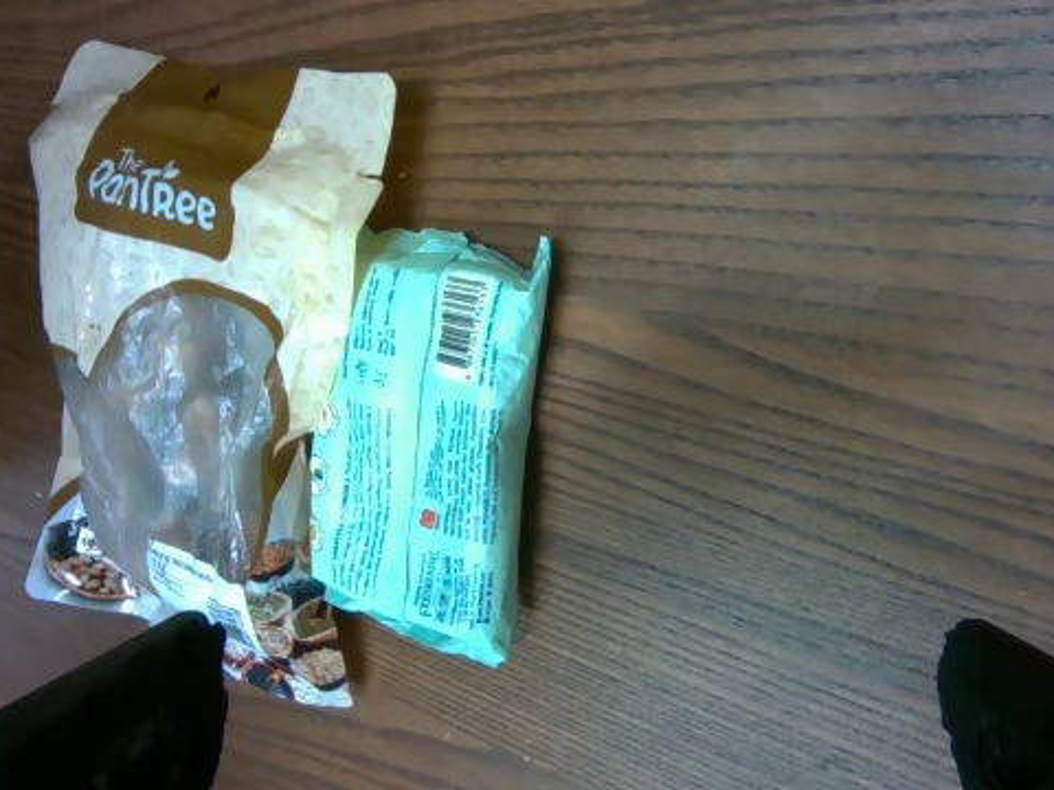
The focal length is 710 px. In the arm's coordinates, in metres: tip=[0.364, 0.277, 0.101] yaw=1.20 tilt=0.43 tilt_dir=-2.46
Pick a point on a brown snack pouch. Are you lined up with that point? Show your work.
Brown snack pouch: at (192, 350)
Spot straight below the gripper: (748, 442)
Offset right in the picture ≈ -0.169 m
Offset up in the picture ≈ 0.018 m
Picture right, in the arm's axes = (cos(yaw), sin(yaw)) = (cos(1.20), sin(1.20)) = (0.362, 0.932)
Picture up, in the arm's axes = (-sin(yaw), cos(yaw)) = (-0.932, 0.362)
Move = offset right * picture right + offset up * picture up = -0.169 * (0.362, 0.932) + 0.018 * (-0.932, 0.362) = (-0.078, -0.151) m
Goal = tip + move = (0.364, 0.277) + (-0.078, -0.151) = (0.286, 0.126) m
Distance to move = sqrt((-0.078)^2 + (-0.151)^2) = 0.170 m
Lined up (within 0.02 m)? 0.170 >= 0.02, so no
